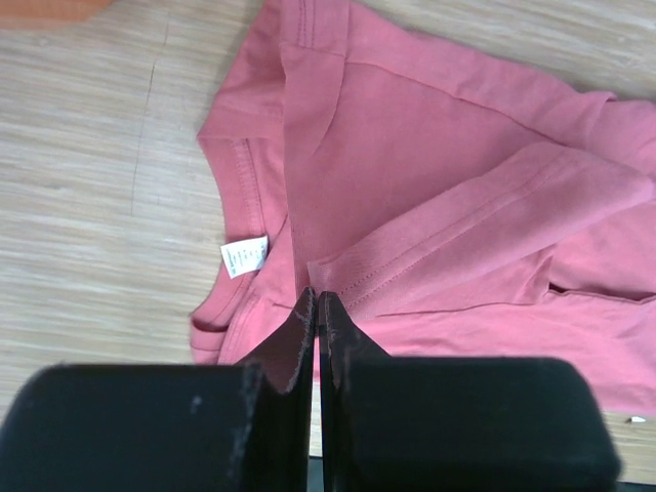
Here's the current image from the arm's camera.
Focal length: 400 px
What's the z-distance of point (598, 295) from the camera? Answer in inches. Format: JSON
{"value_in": 12.7}

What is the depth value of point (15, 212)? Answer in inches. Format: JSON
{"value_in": 10.9}

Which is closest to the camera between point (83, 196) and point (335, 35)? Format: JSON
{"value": "point (335, 35)"}

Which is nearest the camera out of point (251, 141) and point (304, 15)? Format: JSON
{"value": "point (304, 15)"}

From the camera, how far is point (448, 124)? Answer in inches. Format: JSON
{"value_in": 10.4}

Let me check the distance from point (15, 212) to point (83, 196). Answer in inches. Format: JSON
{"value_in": 2.0}

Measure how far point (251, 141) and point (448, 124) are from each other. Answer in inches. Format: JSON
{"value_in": 5.1}

